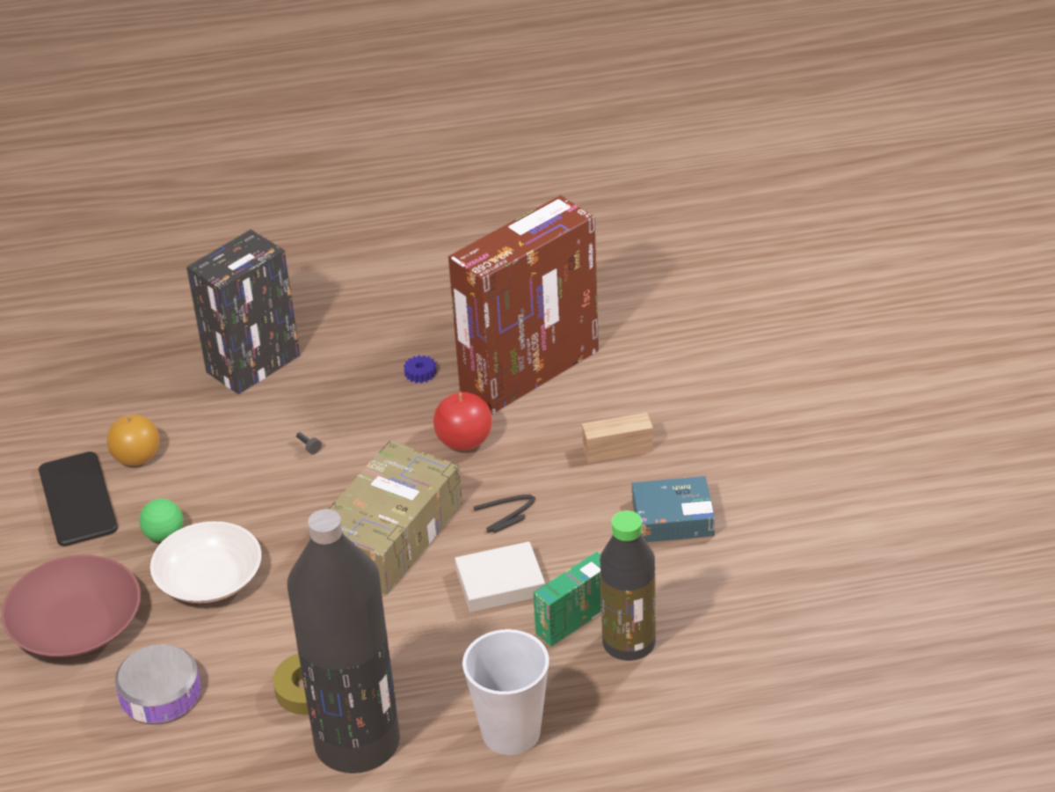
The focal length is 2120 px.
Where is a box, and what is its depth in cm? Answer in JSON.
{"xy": [498, 576], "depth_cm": 230.3}
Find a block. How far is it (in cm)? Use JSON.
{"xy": [617, 437], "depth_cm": 244.9}
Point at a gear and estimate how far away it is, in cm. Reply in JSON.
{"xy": [419, 369], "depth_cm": 258.6}
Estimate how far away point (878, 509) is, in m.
2.386
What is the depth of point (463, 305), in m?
2.464
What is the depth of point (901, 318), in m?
2.640
